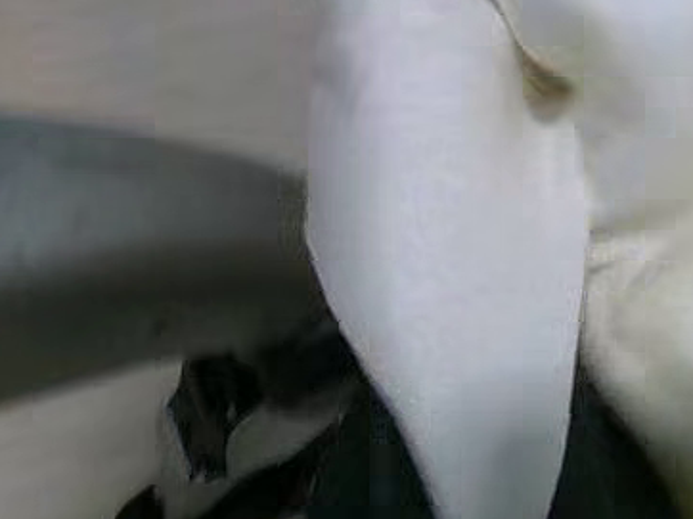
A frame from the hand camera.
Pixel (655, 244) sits three inches from the camera.
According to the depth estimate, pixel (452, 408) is three inches from the camera.
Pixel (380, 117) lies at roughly three inches from the camera.
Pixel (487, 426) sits three inches from the camera.
